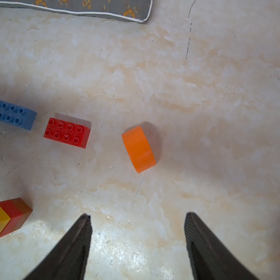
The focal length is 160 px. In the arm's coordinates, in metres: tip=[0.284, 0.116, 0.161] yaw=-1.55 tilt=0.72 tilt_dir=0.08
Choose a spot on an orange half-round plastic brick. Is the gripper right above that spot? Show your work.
Orange half-round plastic brick: pixel (138, 149)
Spot straight below the gripper: (142, 199)
Error right in the image ~ -0.005 m
Error up in the image ~ 0.067 m
Image right, in the arm's axes = (cos(yaw), sin(yaw)) = (cos(-1.55), sin(-1.55)) = (0.021, -1.000)
Image up, in the arm's axes = (-sin(yaw), cos(yaw)) = (1.000, 0.021)
Move = error right * image right + error up * image up = -0.005 * (0.021, -1.000) + 0.067 * (1.000, 0.021) = (0.067, 0.006) m
Goal = tip + move = (0.284, 0.116) + (0.067, 0.006) = (0.351, 0.122) m
Length of the move = sqrt(0.067**2 + 0.006**2) = 0.067 m
Lined up (within 0.02 m)? 0.067 >= 0.02, so no
